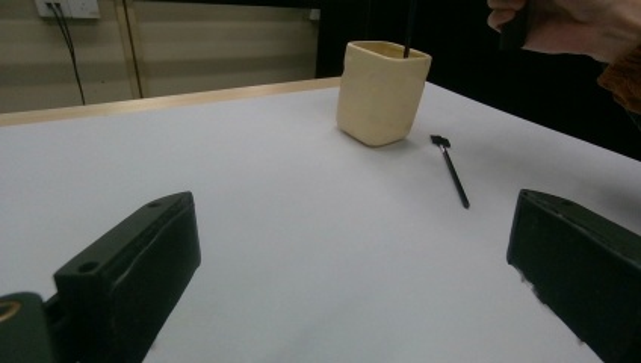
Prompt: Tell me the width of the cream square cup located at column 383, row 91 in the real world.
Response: Roughly 99 mm

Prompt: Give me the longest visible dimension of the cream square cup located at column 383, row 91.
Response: Roughly 139 mm

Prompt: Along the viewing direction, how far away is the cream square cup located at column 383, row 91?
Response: Roughly 371 mm

